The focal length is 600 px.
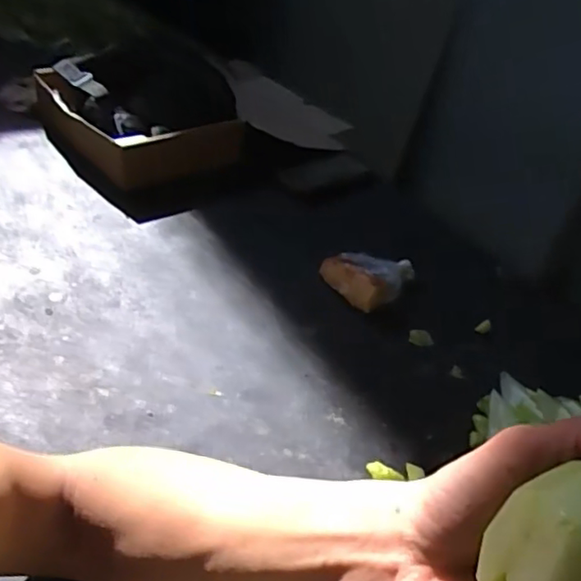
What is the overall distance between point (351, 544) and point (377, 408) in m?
0.316

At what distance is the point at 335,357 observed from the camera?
25.42 inches

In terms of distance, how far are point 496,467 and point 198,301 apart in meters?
0.476

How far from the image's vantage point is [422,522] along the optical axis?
0.827ft

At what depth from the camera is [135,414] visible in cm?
53.8

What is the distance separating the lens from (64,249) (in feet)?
2.328

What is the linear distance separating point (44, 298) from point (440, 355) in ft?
1.422

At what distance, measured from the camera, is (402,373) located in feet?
2.058

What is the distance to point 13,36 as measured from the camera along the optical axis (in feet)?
4.165

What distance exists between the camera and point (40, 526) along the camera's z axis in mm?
348

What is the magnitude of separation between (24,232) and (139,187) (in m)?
0.188

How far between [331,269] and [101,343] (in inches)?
11.20

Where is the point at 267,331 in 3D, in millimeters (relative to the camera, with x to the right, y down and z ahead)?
(-25, 46, 659)

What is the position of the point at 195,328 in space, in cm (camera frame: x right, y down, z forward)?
(-10.1, 4.1, 63.9)

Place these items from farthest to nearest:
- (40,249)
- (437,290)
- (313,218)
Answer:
1. (313,218)
2. (437,290)
3. (40,249)

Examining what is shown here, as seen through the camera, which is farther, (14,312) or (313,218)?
(313,218)

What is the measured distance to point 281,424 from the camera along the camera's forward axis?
55.5cm

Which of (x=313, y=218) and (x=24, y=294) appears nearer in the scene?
(x=24, y=294)

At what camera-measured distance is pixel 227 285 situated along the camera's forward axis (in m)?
0.711

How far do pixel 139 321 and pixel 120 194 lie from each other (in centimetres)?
29.5

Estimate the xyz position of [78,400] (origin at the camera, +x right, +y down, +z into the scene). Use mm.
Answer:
(-192, 100, 541)

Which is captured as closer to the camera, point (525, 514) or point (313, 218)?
point (525, 514)

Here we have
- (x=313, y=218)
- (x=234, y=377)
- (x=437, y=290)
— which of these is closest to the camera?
(x=234, y=377)
